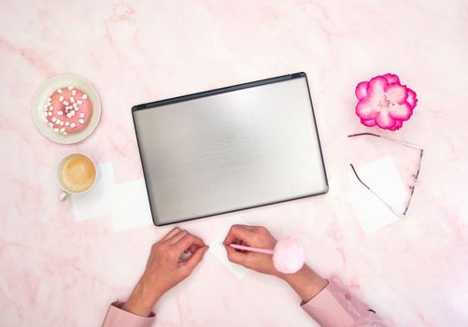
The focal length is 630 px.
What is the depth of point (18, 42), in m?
1.317
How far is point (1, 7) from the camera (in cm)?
131.9
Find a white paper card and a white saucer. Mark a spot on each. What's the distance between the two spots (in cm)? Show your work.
White paper card: pixel (383, 188), depth ≈ 129.7 cm
White saucer: pixel (43, 101), depth ≈ 129.7 cm
Offset across the image ≈ 72.1 cm
Depth offset = 129.7 - 129.7 = 0.0 cm
Total distance = sqrt(offset across the image^2 + depth offset^2) = sqrt(72.1^2 + 0.0^2) = 72.1 cm
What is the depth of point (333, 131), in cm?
130.9
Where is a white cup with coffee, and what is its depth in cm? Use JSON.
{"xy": [76, 175], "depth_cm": 127.0}
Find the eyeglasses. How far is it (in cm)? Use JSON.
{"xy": [414, 175], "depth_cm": 130.3}
